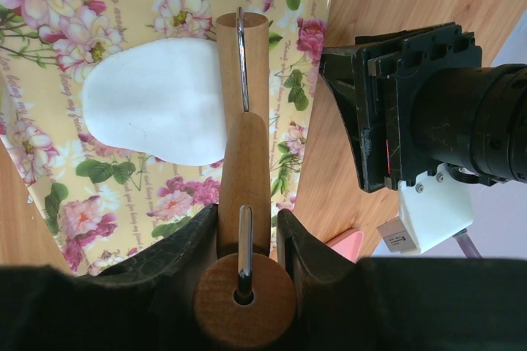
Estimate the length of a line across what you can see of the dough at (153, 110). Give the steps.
True size ≈ 7.8 cm
Edges: (149, 43), (156, 156)
Apparent size = √((156 − 149)² + (156 − 43)²) = 113 px
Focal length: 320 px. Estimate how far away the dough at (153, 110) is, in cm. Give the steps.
Distance = focal length × true size ÷ apparent size = 320 × 7.8 ÷ 113 = 22.1 cm
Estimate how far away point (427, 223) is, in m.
0.216
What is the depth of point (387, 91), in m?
0.188
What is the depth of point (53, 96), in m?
0.175
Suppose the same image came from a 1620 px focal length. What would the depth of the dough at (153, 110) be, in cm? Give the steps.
Distance = focal length × true size ÷ apparent size = 1620 × 7.8 ÷ 113 = 111.8 cm
